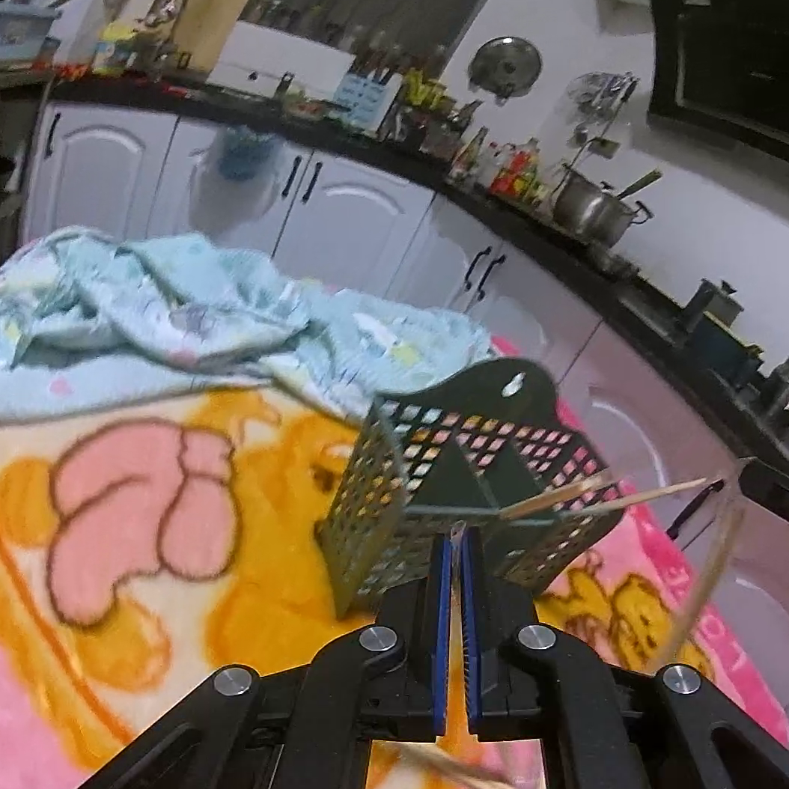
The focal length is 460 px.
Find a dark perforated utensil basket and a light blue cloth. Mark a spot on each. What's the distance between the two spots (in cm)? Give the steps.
Dark perforated utensil basket: pixel (463, 448), depth ≈ 28.5 cm
Light blue cloth: pixel (84, 323), depth ≈ 28.4 cm
Gap across the image ≈ 32.6 cm
Depth gap = 28.5 - 28.4 = 0.1 cm
Distance = √(gap across the image² + depth gap²) = √(32.6² + 0.1²) = 32.6 cm
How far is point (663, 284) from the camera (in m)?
1.261
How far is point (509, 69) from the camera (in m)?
1.463
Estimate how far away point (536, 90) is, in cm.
158.7
